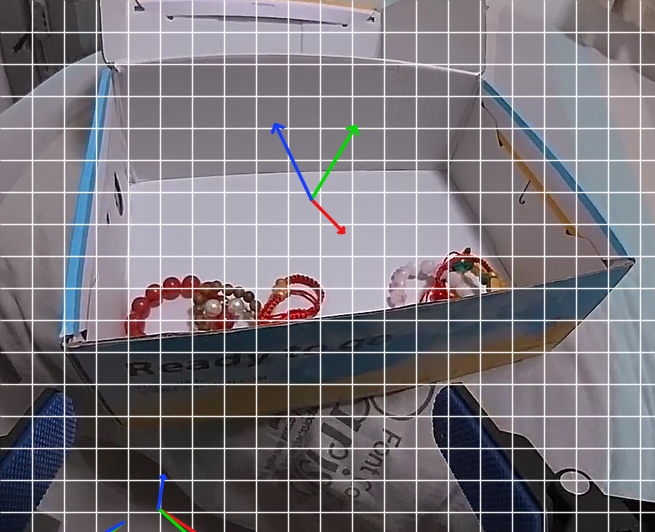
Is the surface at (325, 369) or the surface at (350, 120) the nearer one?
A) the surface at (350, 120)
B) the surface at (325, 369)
B

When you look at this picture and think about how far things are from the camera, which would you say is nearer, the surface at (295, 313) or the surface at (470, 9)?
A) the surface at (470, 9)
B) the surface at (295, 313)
B

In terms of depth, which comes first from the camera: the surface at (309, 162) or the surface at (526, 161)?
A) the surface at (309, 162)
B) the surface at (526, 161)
B

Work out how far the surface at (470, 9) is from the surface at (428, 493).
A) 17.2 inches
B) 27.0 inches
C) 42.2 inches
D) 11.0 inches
A

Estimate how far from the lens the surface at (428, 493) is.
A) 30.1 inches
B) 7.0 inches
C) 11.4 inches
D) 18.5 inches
C

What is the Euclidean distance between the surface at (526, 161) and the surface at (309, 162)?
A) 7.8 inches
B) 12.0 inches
A

